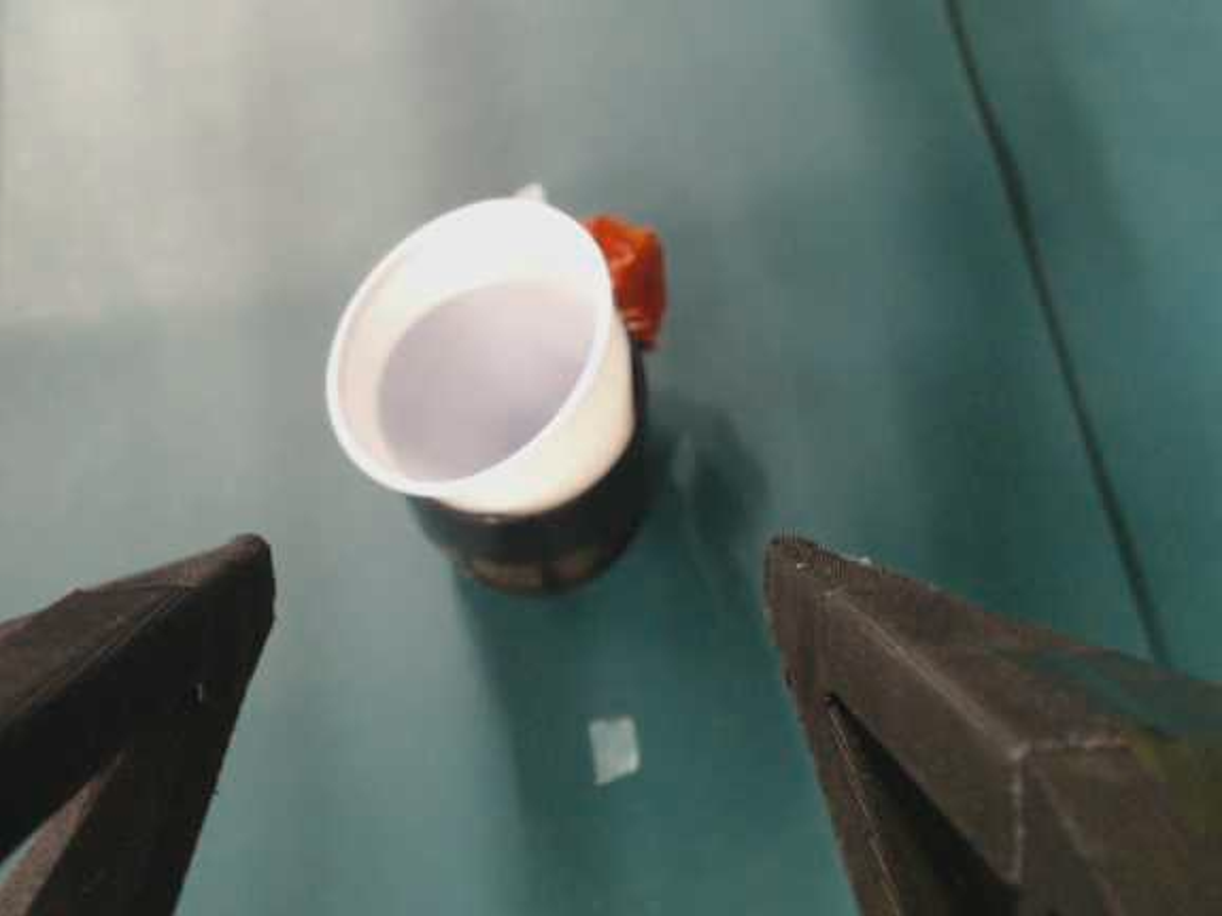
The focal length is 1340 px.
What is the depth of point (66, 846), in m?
0.092
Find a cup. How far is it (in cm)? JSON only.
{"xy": [483, 381], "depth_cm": 36.9}
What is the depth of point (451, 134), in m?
0.459
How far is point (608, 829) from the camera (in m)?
0.361
